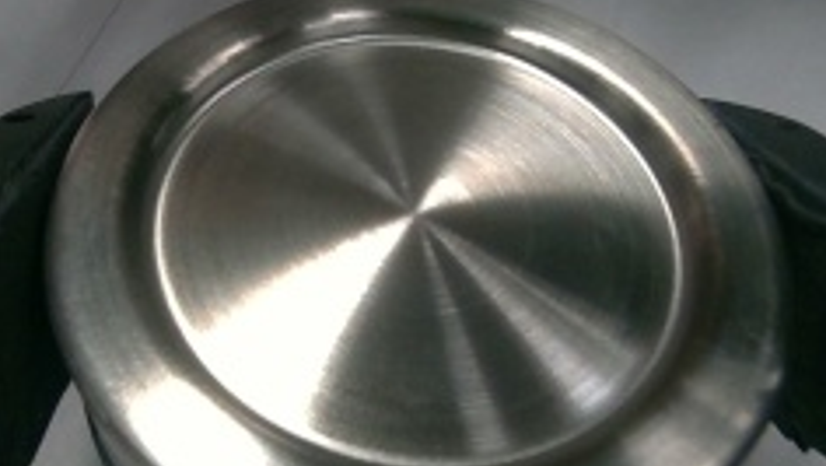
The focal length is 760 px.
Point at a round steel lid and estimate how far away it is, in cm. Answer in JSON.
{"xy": [411, 240], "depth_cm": 7.8}
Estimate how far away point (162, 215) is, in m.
0.079
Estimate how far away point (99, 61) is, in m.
0.141
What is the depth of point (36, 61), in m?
0.141
